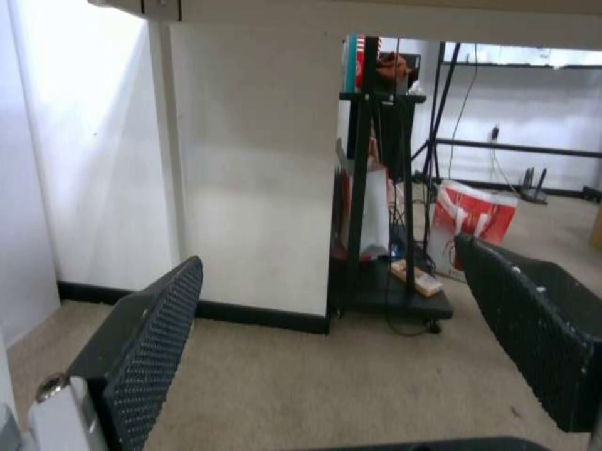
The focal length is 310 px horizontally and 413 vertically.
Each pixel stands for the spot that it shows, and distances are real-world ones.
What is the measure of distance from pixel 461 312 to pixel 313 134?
2.526ft

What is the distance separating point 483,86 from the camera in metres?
2.660

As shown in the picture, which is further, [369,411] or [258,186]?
[258,186]

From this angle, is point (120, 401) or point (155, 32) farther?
point (155, 32)

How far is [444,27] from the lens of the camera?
0.634m

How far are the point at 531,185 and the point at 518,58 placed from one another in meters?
0.930

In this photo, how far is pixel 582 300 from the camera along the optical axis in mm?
76

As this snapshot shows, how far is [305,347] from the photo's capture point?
936 millimetres

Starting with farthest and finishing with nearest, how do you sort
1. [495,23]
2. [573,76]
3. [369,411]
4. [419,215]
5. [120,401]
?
1. [573,76]
2. [419,215]
3. [369,411]
4. [495,23]
5. [120,401]

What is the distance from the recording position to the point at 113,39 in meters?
0.827

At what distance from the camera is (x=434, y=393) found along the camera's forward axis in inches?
32.53

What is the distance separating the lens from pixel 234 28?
0.791 metres

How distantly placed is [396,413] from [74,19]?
115.0 cm

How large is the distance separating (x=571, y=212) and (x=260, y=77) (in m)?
2.769

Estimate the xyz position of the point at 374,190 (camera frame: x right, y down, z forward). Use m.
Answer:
(0.262, -0.103, 1.095)

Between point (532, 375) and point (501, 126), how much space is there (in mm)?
3251

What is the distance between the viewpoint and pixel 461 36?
638mm

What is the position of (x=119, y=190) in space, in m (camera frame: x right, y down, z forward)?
(-0.559, -0.091, 0.936)

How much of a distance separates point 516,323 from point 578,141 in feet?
11.789

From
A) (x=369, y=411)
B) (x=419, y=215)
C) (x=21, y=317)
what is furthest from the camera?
(x=419, y=215)

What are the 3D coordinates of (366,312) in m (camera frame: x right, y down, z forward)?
(0.220, 0.211, 1.038)

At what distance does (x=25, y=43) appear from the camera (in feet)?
2.773
